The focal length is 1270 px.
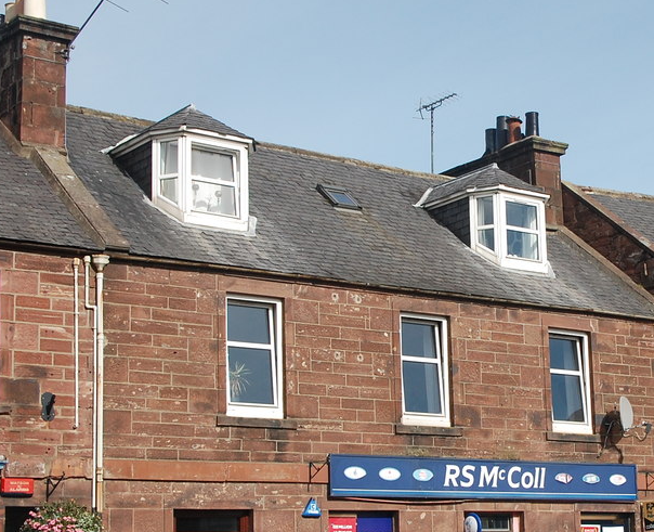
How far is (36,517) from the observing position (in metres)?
15.3

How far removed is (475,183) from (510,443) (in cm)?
512

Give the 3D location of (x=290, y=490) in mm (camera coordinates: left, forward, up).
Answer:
(516, 17882, -3180)

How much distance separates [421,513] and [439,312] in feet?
10.4

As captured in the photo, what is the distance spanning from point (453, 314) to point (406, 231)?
268 cm

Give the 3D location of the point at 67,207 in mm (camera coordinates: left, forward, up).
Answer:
(3578, 17686, 802)

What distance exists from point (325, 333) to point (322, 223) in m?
2.91

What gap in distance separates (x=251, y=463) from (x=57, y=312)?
11.2ft

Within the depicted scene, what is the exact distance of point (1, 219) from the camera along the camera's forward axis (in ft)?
54.6

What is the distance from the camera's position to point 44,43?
761 inches

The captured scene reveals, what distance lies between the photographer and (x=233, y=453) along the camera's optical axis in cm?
1745

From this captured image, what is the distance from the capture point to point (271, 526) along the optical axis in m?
17.6

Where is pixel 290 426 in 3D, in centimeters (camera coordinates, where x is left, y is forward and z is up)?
(52, 1800, -228)

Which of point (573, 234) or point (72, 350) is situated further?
point (573, 234)

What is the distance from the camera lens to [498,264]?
22234 millimetres

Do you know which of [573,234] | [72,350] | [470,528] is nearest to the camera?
[72,350]

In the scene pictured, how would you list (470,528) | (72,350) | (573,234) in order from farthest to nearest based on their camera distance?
(573,234)
(470,528)
(72,350)

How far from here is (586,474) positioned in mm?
20822

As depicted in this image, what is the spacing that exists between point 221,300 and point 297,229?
2.92m

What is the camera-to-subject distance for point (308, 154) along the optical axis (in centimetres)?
2403

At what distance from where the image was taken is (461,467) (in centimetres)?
1939

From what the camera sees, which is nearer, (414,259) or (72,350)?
(72,350)
